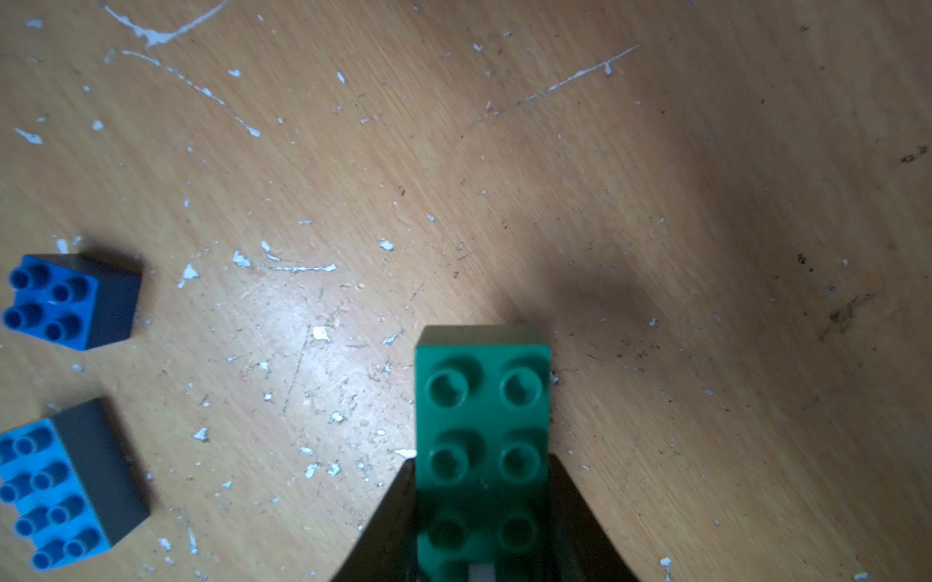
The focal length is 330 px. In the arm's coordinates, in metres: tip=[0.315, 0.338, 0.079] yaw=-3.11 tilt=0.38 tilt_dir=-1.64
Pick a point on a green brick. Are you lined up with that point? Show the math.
Green brick: pixel (480, 366)
Spot straight below the gripper: (473, 474)
Offset right in the picture ~ 0.001 m
Offset up in the picture ~ 0.034 m
Picture right, in the arm's axes = (cos(yaw), sin(yaw)) = (cos(-3.11), sin(-3.11)) = (-1.000, -0.032)
Picture up, in the arm's axes = (-sin(yaw), cos(yaw)) = (0.032, -1.000)
Move = offset right * picture right + offset up * picture up = 0.001 * (-1.000, -0.032) + 0.034 * (0.032, -1.000) = (0.000, -0.034) m
New position = tip + move = (0.315, 0.338) + (0.000, -0.034) = (0.315, 0.304) m
Distance to move = sqrt(0.000**2 + (-0.034)**2) = 0.034 m
Lined up (within 0.02 m)? 0.034 >= 0.02, so no
